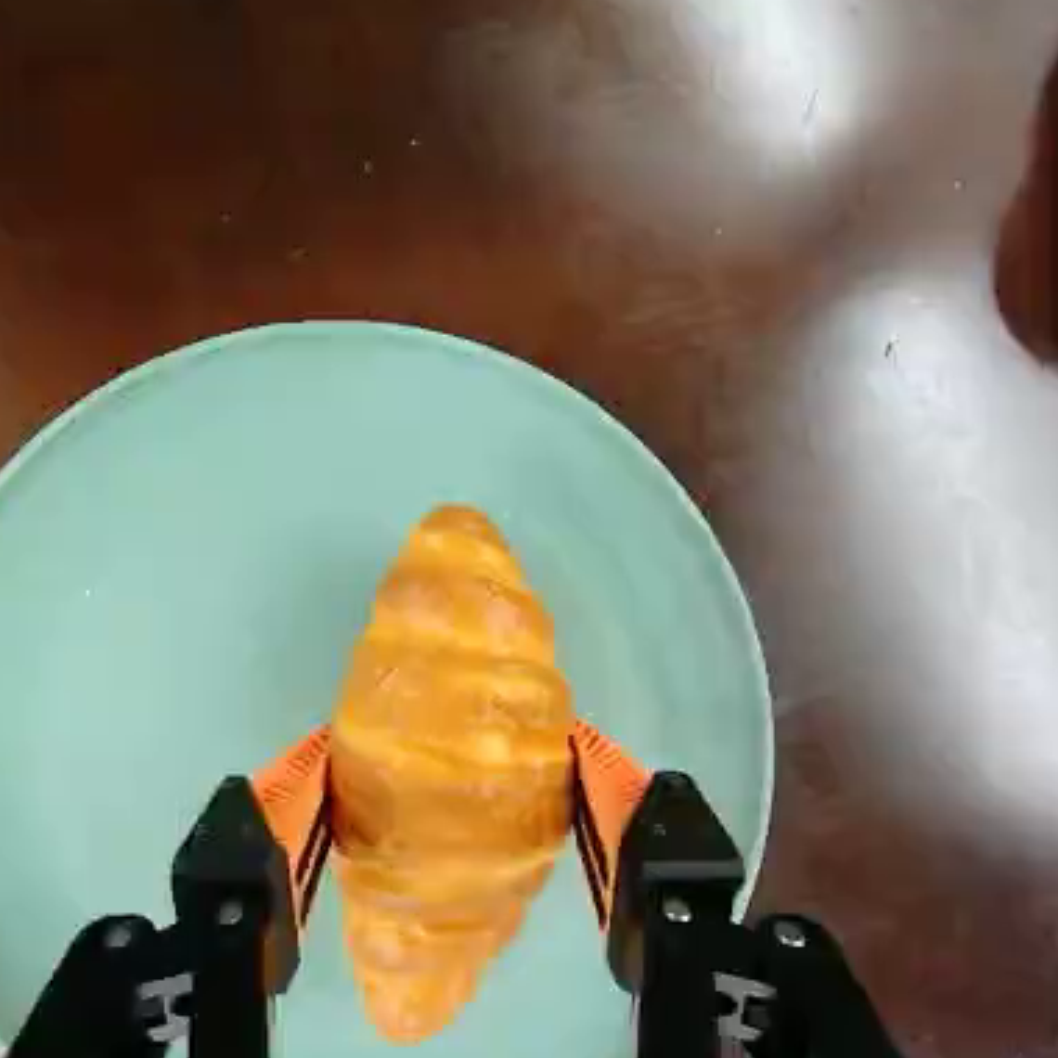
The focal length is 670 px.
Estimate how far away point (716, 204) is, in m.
0.224
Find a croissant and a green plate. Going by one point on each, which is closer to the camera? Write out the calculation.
Croissant: at (449, 769), depth: about 15.3 cm
Green plate: at (137, 616), depth: about 20.2 cm
Comparison: 15.3 < 20.2
Closer to the camera: croissant
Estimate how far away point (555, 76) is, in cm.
22.0
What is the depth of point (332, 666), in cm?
20.7
